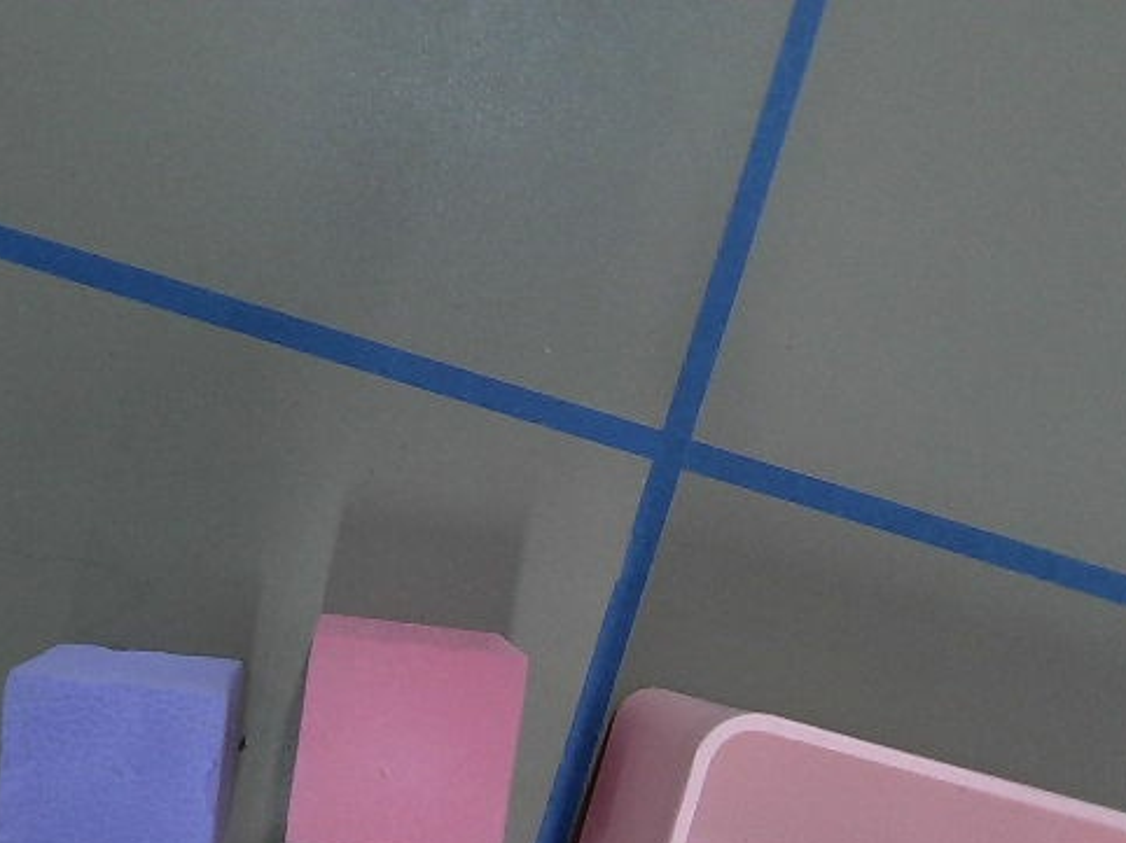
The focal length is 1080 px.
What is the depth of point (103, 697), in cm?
28.9
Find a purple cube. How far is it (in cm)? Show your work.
Location: (117, 739)
Edge pixels: (0, 761), (230, 785)
Size in pixels = sqrt((230 - 0)^2 + (785 - 761)^2) = 231 px
Actual size: about 6.1 cm
Depth = focal length * actual size / size in pixels = 1080 * 6.1 / 231 = 28.5 cm
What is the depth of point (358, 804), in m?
0.294
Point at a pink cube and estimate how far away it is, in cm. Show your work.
Location: (414, 708)
Edge pixels: (302, 728), (515, 755)
Size in pixels = sqrt((515 - 302)^2 + (755 - 728)^2) = 215 px
Actual size: about 5.9 cm
Depth = focal length * actual size / size in pixels = 1080 * 5.9 / 215 = 29.6 cm
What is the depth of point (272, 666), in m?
0.350
